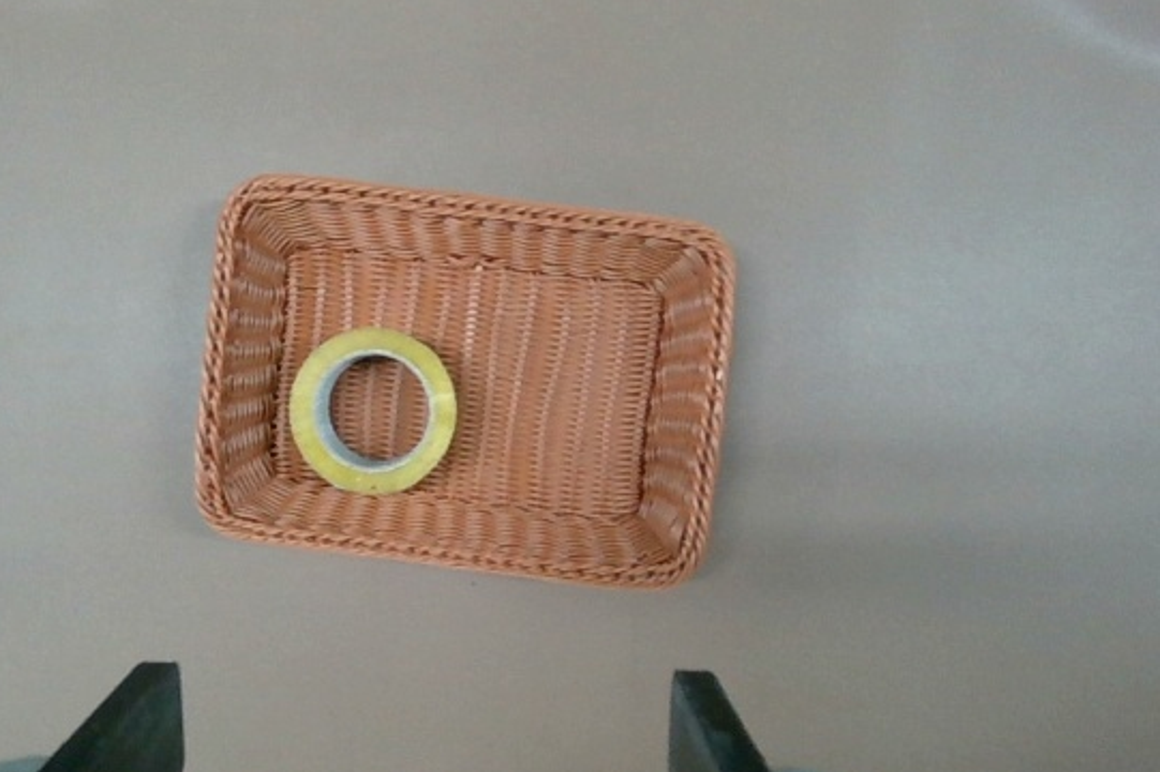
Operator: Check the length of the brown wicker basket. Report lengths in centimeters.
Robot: 34.7 centimetres
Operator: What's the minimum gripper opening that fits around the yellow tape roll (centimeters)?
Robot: 11.2 centimetres
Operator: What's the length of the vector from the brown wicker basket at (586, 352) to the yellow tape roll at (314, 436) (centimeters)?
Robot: 20.4 centimetres
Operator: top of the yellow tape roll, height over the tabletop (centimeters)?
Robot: 5.1 centimetres
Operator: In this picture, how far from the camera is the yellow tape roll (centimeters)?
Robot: 57.0 centimetres
